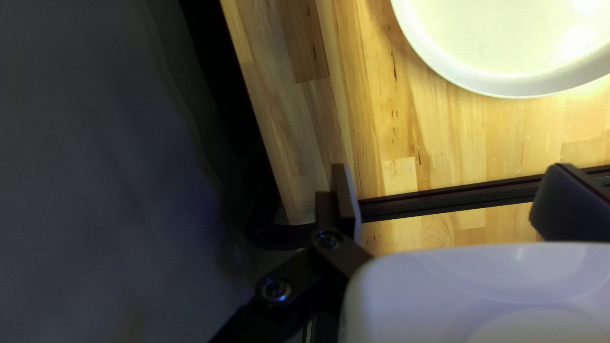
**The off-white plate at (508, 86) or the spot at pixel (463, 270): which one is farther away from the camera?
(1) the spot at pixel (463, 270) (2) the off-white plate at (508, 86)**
2

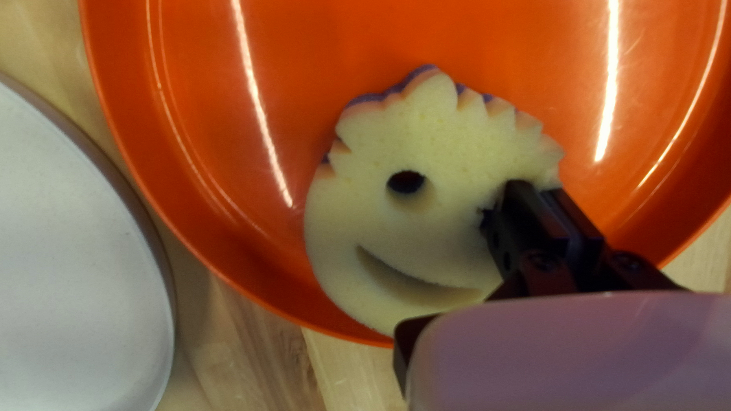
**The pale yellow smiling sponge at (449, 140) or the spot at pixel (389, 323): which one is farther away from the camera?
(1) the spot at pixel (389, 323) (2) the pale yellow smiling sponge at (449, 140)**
1

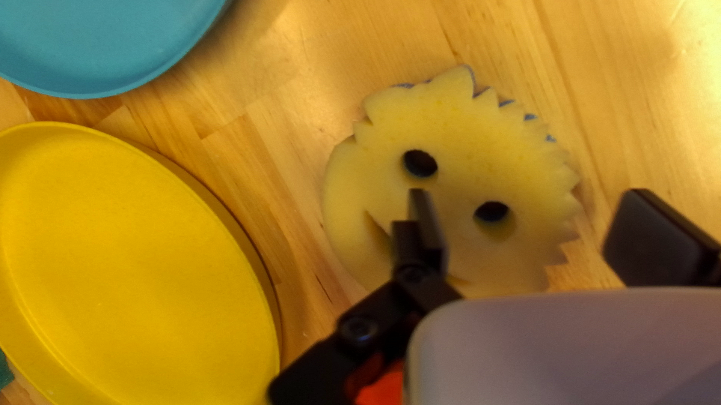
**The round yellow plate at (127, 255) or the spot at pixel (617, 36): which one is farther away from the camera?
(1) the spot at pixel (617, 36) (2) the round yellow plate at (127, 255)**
2

